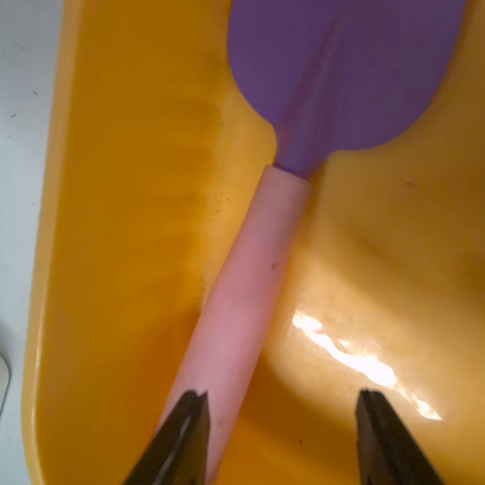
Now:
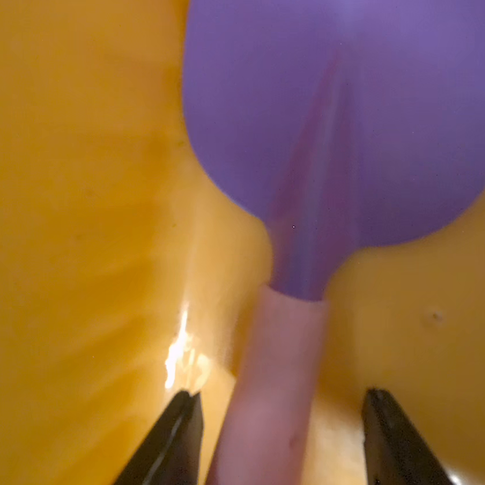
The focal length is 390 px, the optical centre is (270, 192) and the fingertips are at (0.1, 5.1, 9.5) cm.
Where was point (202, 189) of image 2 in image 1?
[240, 105]
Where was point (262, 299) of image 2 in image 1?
[266, 173]
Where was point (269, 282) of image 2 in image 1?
[272, 164]
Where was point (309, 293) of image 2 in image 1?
[298, 171]
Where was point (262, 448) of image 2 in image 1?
[253, 264]
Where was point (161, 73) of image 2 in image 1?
[217, 5]
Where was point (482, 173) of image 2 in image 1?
[427, 97]
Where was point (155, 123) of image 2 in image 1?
[211, 45]
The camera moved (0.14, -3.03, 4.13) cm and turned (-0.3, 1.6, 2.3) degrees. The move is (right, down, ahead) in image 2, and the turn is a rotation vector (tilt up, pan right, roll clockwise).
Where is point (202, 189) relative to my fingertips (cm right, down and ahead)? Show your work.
Match in image 1: (240, 105)
Lens distortion: small, but non-square pixels can throw off triangulation
Depth by eye ≈ 10.1 cm
Right of the camera = (x - centre x) * depth / focal length = (202 - 270) * 10.1 / 390 = -1.8 cm
Down from the camera = (y - centre y) * depth / focal length = (189 - 192) * 10.1 / 390 = -0.1 cm
Offset = (right, down, depth) - fingertips = (-1.8, -0.1, 10.1) - (0.1, 5.1, 9.5) = (-1.9, -5.2, 0.6) cm
Between the fingers? no
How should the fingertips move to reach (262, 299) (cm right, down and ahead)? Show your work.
Match in image 1: (266, 173)
Lens distortion: small
With the camera's turn undone = (266, 173) rotated by (0.3, -1.6, -2.3) degrees = (254, 171)
Disparity in y = 171 - 299 = -128 px
Pixels from centre = 171 - 192 = -21 px
Depth = (focal length * move down - pixels from centre * move ahead) / disparity = (390 * (-3.03) - (-21) * 4.13) / (-128) = (-1181.7 - (-86.73)) / (-128) = -1094.97 / (-128) = 8.6 cm
Right of the camera = (x - centre x) * depth / focal length = (262 - 270) * 8.6 / 390 = -0.2 cm
Down from the camera = (y - centre y) * depth / focal length = (299 - 192) * 8.6 / 390 = 2.4 cm
Offset = (right, down, depth) - fingertips = (-0.2, 2.4, 8.6) - (0.1, 5.1, 9.5) = (-0.3, -2.7, -0.9) cm
Between the fingers? no
